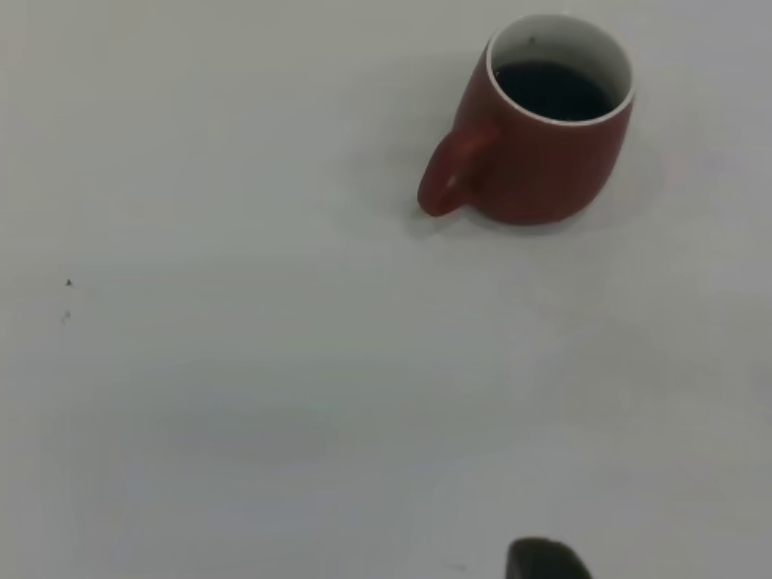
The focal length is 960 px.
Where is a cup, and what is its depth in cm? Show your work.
Position in the image: (543, 149)
Opposite edges: (463, 96), (612, 169)
Apparent span = sqrt((612 - 463)**2 + (169 - 96)**2) = 166 px
Physical span ~ 9.3 cm
Depth = focal length * physical span / apparent span = 960 * 9.3 / 166 = 53.8 cm
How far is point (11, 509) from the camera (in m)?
0.480
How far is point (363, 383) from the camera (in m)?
0.516
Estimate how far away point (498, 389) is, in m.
0.517
